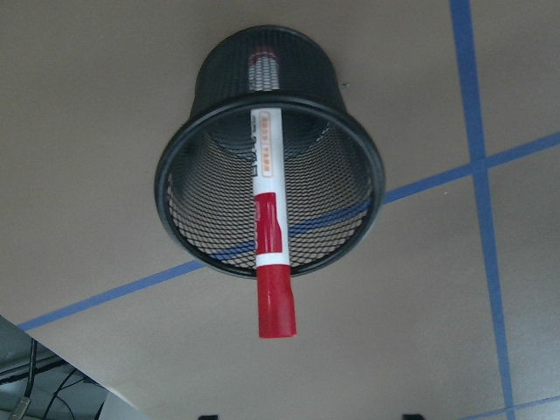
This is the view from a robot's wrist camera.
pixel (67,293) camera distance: 34.2cm.
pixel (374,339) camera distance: 39.8cm.
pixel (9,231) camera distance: 29.8cm.
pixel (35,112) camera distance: 24.1cm.
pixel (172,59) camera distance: 22.4cm.
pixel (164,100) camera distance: 23.9cm.
